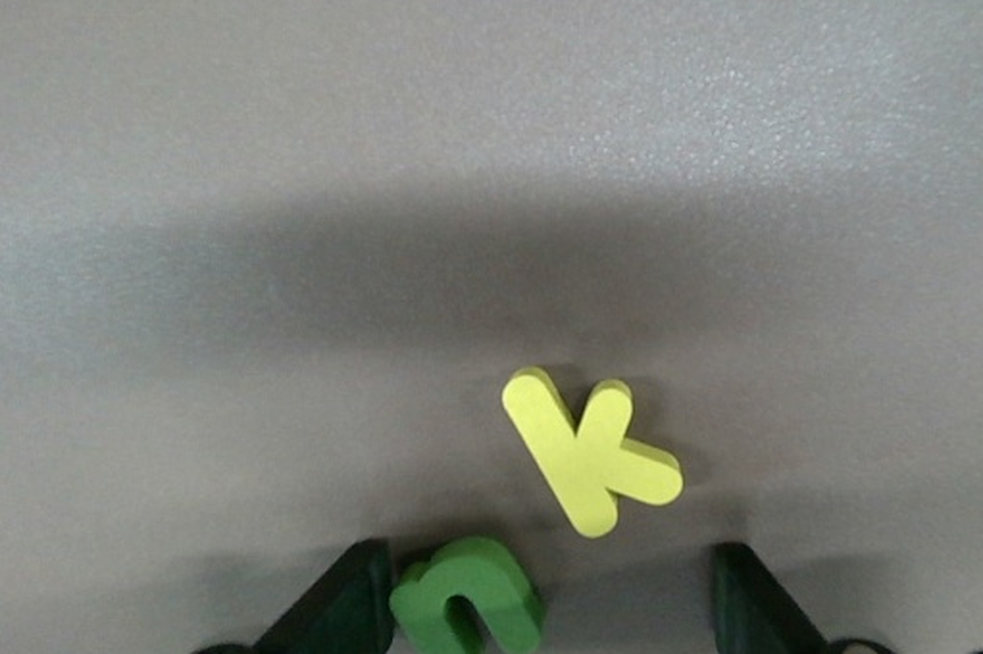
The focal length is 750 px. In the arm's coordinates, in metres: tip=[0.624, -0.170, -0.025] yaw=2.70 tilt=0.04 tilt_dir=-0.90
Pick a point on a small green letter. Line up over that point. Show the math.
Small green letter: pixel (474, 570)
Spot straight below the gripper: (555, 560)
Offset right in the image ≈ -0.013 m
Offset up in the image ≈ 0.011 m
Image right, in the arm's axes = (cos(yaw), sin(yaw)) = (cos(2.70), sin(2.70)) = (-0.904, 0.427)
Image up, in the arm's axes = (-sin(yaw), cos(yaw)) = (-0.427, -0.904)
Move = offset right * image right + offset up * image up = -0.013 * (-0.904, 0.427) + 0.011 * (-0.427, -0.904) = (0.007, -0.015) m
Target = tip + move = (0.624, -0.170) + (0.007, -0.015) = (0.631, -0.185) m
Distance to move = sqrt(0.007^2 + (-0.015)^2) = 0.017 m
Lined up before moving (within 0.02 m)? 0.017 < 0.02, so yes
